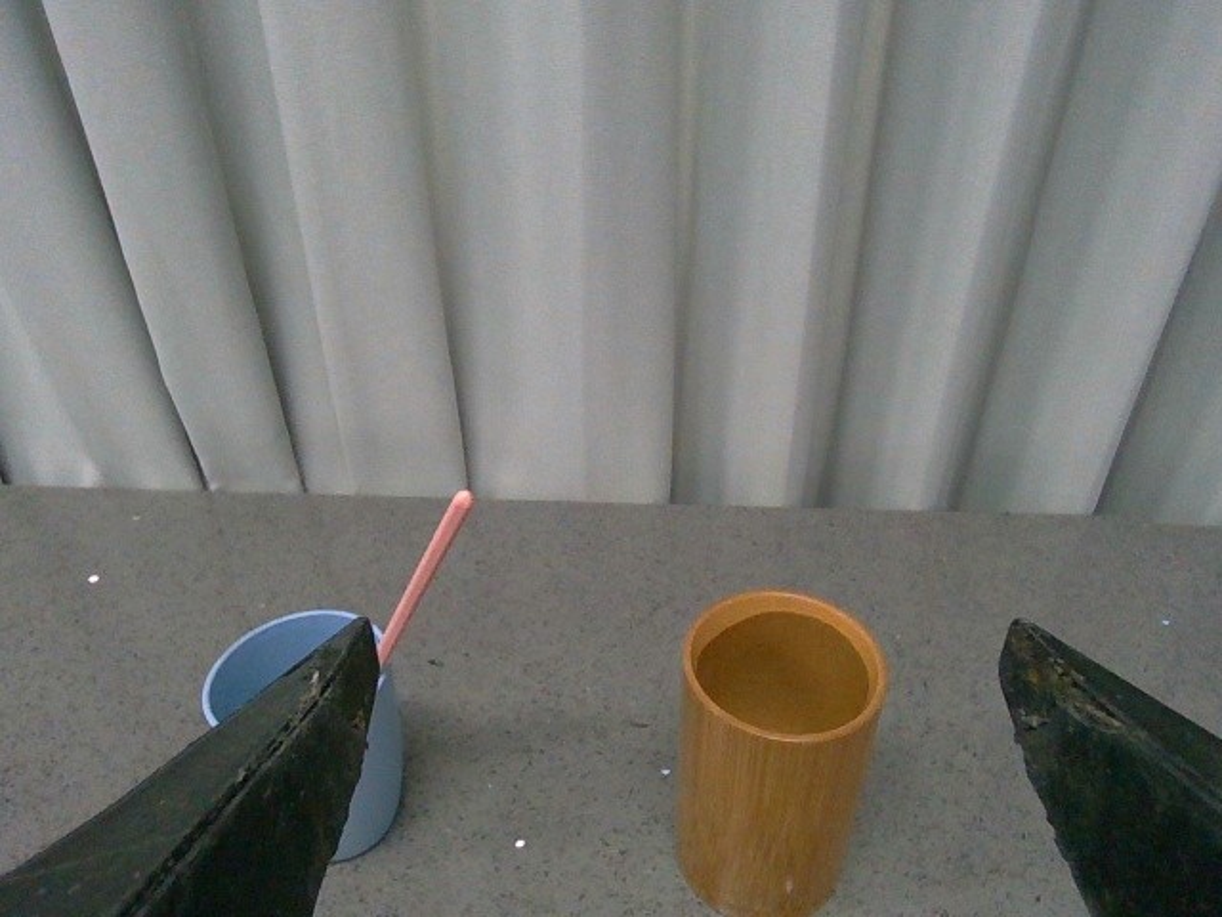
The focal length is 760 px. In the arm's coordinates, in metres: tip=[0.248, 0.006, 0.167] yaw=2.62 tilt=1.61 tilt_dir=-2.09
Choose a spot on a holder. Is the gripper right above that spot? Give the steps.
Holder: pixel (778, 755)
Spot straight below the gripper: below the image
Gap right in the image ≈ 0.048 m
Gap up in the image ≈ 0.122 m
Image right, in the arm's axes = (cos(yaw), sin(yaw)) = (cos(2.62), sin(2.62)) = (-0.867, 0.498)
Image up, in the arm's axes = (-sin(yaw), cos(yaw)) = (-0.498, -0.867)
Move = gap right · image right + gap up · image up = 0.048 · (-0.867, 0.498) + 0.122 · (-0.498, -0.867) = (-0.102, -0.082) m
Target = tip + move = (0.248, 0.006) + (-0.102, -0.082) = (0.146, -0.076) m
Length of the move = √((-0.102)² + (-0.082)²) = 0.131 m
Lined up (within 0.02 m)? 0.131 ≥ 0.02, so no
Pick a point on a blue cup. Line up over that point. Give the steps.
Blue cup: pixel (266, 656)
Spot straight below the gripper: below the image
Gap right in the image ≈ -0.179 m
Gap up in the image ≈ 0.197 m
Image right, in the arm's axes = (cos(yaw), sin(yaw)) = (cos(2.62), sin(2.62)) = (-0.867, 0.498)
Image up, in the arm's axes = (-sin(yaw), cos(yaw)) = (-0.498, -0.867)
Move = gap right · image right + gap up · image up = -0.179 · (-0.867, 0.498) + 0.197 · (-0.498, -0.867) = (0.057, -0.260) m
Target = tip + move = (0.248, 0.006) + (0.057, -0.260) = (0.305, -0.254) m
Length of the move = √(0.057² + (-0.260)²) = 0.266 m
Already lined up (within 0.02 m)? 0.266 ≥ 0.02, so no
